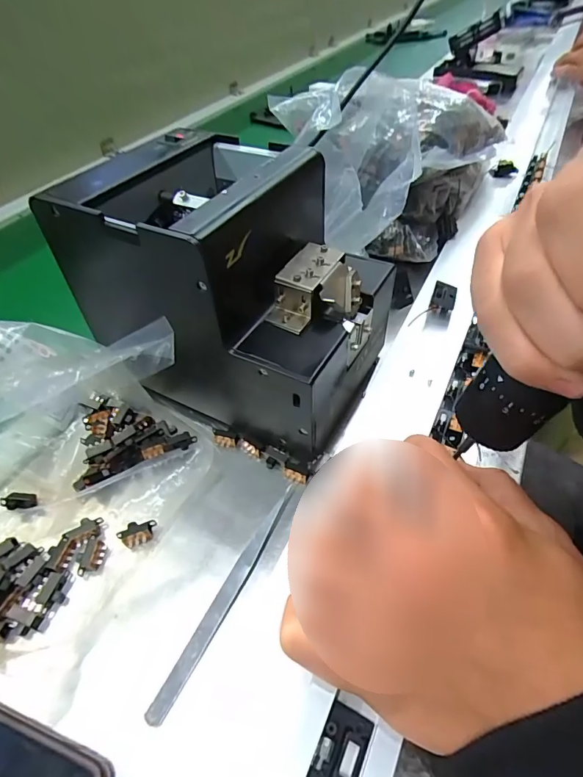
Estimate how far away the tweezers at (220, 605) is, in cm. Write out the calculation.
Opposite edges: (294, 485), (150, 725)
Real size across the line of sight ≈ 14.9 cm
Size in the image = √((294 - 150)² + (725 - 485)²) = 280 px
Focal length ≈ 420 px
Depth = focal length · real size / size in the image = 420 · 14.9 / 280 = 22.4 cm
